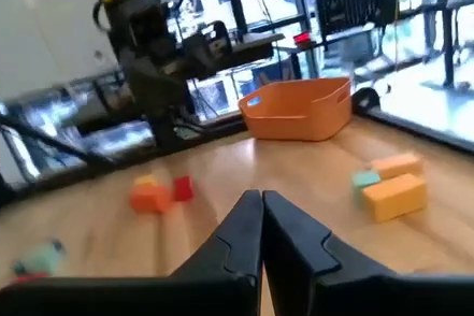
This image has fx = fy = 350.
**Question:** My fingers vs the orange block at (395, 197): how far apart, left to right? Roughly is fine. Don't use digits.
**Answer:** right: sixteen centimetres

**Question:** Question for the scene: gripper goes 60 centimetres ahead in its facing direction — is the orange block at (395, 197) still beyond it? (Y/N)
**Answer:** N

